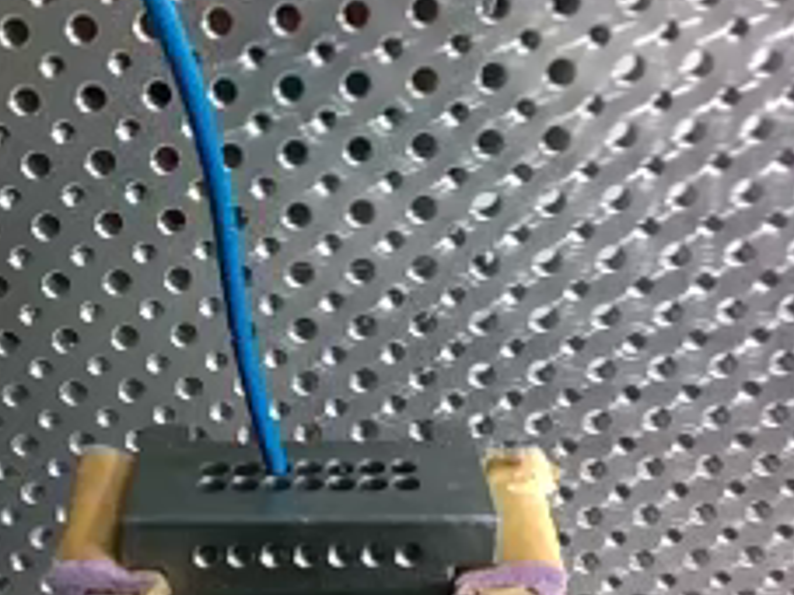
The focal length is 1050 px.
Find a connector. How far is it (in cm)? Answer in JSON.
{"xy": [306, 523], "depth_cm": 9.8}
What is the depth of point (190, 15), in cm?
30.0
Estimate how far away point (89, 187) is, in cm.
32.6
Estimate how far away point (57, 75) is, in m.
0.310
